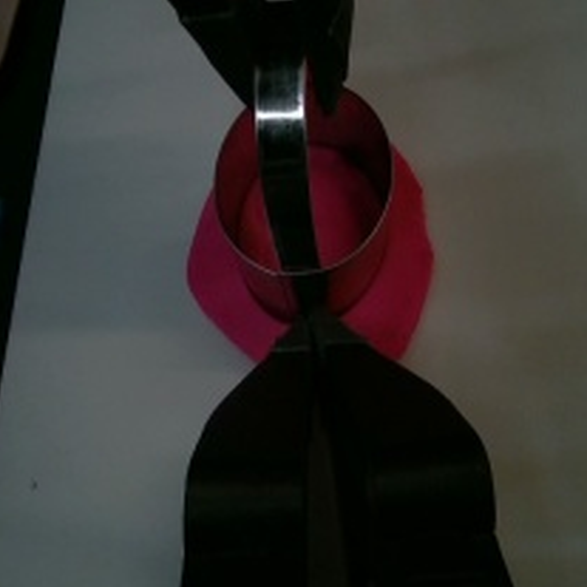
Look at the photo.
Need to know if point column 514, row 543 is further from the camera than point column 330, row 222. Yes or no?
No.

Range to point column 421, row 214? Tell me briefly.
Looking through the camera, point column 421, row 214 is about 15.5 cm away.

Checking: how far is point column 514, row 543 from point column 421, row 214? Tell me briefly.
The real-world distance between point column 514, row 543 and point column 421, row 214 is approximately 8.2 cm.

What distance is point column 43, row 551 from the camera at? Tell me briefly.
From the lens, point column 43, row 551 is about 15.0 cm away.

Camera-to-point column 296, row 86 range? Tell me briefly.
The depth of point column 296, row 86 is 10.9 cm.

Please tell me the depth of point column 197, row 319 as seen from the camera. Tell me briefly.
From the viewpoint of this photo, point column 197, row 319 is 16.6 cm away.

